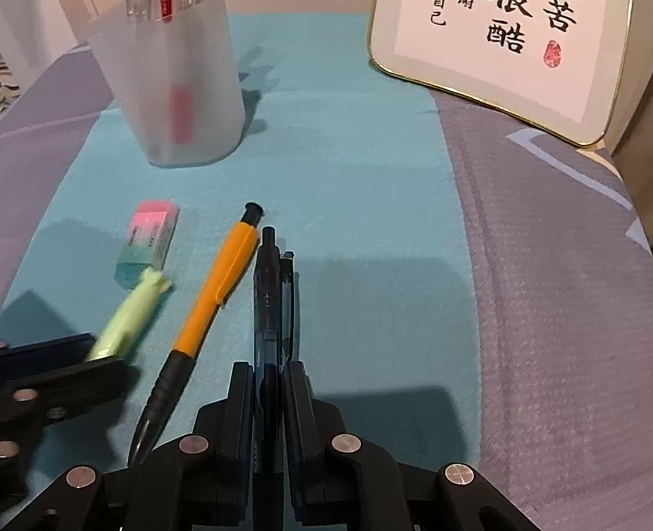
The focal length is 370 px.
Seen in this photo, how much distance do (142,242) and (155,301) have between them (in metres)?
0.031

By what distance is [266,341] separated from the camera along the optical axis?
0.404 feet

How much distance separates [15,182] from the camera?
0.201 meters

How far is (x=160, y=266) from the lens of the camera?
0.534 feet

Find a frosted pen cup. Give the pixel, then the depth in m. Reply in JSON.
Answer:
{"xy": [175, 83], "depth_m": 0.153}

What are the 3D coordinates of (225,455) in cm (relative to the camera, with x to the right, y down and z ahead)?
(-2.1, 4.2, 7.1)

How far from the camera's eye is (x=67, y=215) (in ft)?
0.601

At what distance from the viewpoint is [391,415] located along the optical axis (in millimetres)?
133

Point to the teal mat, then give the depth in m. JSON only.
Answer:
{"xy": [358, 202], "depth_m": 0.186}

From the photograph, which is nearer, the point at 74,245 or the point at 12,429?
the point at 12,429

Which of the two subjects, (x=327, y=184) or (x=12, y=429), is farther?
(x=327, y=184)

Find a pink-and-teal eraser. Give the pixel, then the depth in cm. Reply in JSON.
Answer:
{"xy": [149, 240], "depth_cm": 16.1}

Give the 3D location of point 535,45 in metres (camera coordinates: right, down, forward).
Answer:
(0.155, -0.152, 0.195)

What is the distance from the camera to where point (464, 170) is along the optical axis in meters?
0.200

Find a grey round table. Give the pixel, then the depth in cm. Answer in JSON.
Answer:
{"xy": [558, 346], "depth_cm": 14.7}

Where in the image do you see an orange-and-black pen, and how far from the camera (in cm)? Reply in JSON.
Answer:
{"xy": [204, 312], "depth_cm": 14.8}

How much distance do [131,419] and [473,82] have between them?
290 mm

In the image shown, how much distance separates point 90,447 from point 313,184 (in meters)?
0.168

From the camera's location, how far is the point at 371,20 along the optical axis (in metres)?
0.231

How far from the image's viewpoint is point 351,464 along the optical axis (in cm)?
7.1

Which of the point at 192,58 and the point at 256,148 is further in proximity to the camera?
the point at 256,148

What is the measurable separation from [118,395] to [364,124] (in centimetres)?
20.2

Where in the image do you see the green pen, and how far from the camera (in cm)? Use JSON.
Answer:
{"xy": [134, 312], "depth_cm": 14.2}
